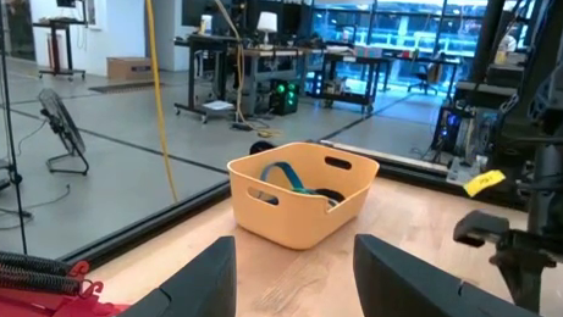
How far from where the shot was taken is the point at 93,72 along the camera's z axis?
5.759 m

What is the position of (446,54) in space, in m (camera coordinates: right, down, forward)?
(1.837, -1.165, 4.602)

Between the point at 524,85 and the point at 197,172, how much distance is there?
8.504ft

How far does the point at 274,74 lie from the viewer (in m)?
4.992

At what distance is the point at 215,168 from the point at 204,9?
2.132m

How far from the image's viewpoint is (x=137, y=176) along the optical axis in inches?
110.42

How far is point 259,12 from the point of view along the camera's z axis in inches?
174.90

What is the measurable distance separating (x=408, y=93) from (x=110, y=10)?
4.207 metres

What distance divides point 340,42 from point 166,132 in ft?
7.967

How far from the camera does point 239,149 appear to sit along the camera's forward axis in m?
3.639

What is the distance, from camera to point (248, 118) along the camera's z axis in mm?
4719

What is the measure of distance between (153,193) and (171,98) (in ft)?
9.332

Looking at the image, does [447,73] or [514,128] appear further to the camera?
[447,73]

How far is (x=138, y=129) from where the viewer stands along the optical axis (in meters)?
3.913

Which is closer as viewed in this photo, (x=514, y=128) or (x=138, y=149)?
(x=514, y=128)

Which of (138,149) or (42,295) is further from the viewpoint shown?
(138,149)

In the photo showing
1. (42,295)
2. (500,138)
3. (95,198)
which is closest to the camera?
(42,295)

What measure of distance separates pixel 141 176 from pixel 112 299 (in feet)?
8.593

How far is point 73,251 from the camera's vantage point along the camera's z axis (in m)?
0.378

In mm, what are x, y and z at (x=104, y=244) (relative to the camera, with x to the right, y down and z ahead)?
(-186, 90, 400)

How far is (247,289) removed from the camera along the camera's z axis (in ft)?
1.245

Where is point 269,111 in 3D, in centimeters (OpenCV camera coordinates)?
(-16.6, -59.7, 510.8)

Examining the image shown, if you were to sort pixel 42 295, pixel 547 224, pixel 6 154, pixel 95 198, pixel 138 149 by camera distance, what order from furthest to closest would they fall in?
pixel 138 149, pixel 6 154, pixel 95 198, pixel 547 224, pixel 42 295
